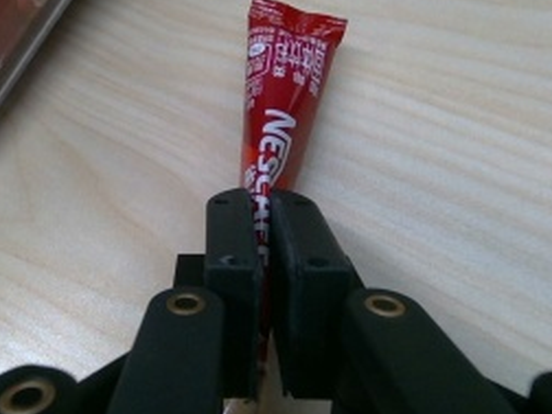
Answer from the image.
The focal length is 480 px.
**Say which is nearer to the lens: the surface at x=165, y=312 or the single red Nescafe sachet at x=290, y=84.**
the surface at x=165, y=312

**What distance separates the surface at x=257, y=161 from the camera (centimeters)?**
10.3 cm

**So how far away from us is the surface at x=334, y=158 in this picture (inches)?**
5.3 in

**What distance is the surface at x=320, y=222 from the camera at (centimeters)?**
8.8 cm

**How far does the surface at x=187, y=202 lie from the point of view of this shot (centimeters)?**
12.9 cm

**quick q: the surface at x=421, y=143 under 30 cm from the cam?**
yes

